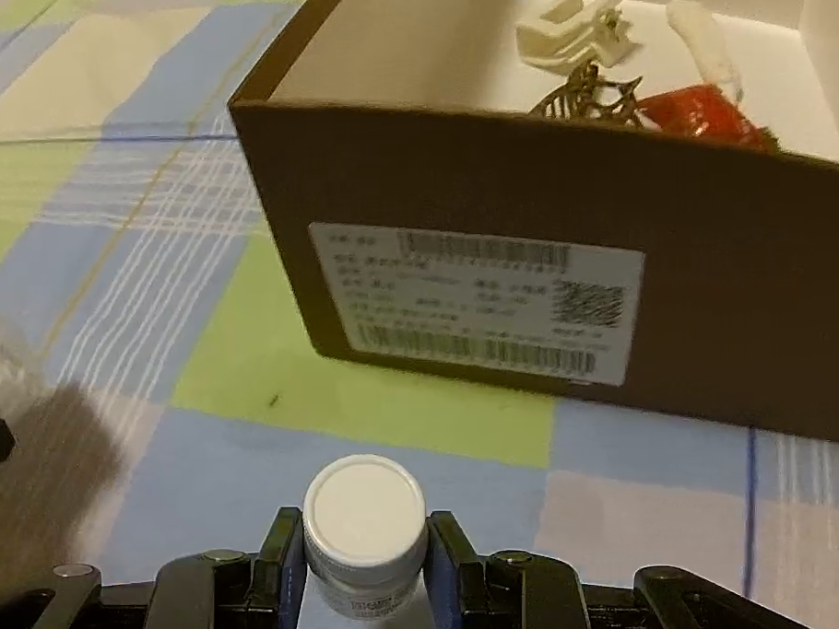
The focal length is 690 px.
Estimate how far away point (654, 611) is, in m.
0.077
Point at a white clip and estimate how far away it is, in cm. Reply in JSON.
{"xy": [573, 25], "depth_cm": 35.2}
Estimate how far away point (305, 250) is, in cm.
22.3
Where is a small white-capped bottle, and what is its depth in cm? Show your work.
Location: (363, 536)
Edges: (303, 537), (427, 537)
Apparent size = 427 − 303 = 124 px
Actual size ≈ 2.2 cm
Depth = focal length × actual size / apparent size = 690 × 2.2 / 124 = 12.2 cm
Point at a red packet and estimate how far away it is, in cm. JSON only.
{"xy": [698, 112], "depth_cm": 29.6}
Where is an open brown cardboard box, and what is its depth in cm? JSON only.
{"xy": [625, 239], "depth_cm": 17.7}
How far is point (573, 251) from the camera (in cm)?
18.6
